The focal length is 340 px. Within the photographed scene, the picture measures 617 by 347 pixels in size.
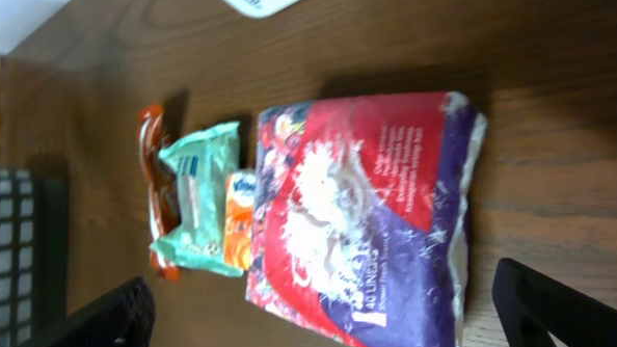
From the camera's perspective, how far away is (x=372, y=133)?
16.1cm

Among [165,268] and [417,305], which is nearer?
[417,305]

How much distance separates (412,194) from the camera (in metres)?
0.149

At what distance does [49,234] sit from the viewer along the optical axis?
49.1 centimetres

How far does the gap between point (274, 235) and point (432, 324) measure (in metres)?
0.094

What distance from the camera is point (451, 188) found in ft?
0.490

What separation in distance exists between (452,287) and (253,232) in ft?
0.382

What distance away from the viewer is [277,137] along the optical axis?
19.7cm

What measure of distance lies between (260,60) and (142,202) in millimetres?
223

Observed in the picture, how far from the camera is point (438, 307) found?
0.150m

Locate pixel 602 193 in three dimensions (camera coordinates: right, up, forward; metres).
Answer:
(0.137, -0.009, 0.153)

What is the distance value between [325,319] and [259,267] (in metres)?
0.053

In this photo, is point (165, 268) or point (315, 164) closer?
point (315, 164)

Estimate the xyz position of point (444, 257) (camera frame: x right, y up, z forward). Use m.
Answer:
(0.061, -0.038, 0.151)

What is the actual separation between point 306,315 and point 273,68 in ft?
0.620

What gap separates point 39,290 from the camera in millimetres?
482

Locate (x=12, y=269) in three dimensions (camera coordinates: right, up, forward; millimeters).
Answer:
(-397, -129, 455)

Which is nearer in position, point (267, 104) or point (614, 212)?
point (614, 212)

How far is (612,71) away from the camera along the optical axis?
0.152m

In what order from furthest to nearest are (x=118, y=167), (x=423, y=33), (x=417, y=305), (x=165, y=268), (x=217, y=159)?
(x=118, y=167)
(x=165, y=268)
(x=217, y=159)
(x=423, y=33)
(x=417, y=305)

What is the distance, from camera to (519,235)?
0.172m

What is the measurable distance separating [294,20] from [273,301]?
20.6 centimetres

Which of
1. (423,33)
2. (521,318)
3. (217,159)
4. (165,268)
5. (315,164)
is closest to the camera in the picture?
(521,318)
